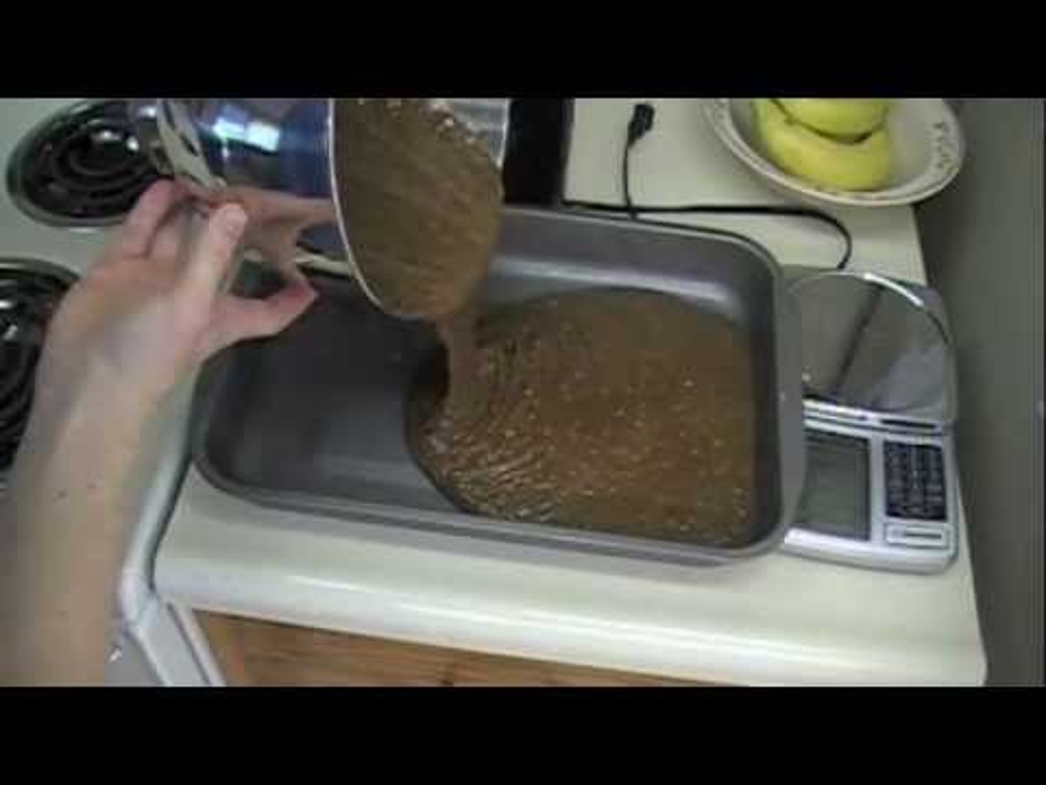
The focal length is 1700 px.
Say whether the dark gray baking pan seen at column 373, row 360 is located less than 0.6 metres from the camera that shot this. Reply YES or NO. NO
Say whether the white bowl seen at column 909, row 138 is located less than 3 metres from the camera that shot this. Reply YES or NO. YES
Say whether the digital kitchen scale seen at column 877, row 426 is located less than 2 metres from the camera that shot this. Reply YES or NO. YES
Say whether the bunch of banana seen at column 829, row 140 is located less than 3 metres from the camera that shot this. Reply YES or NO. YES
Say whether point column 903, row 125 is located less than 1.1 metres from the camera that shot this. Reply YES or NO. NO
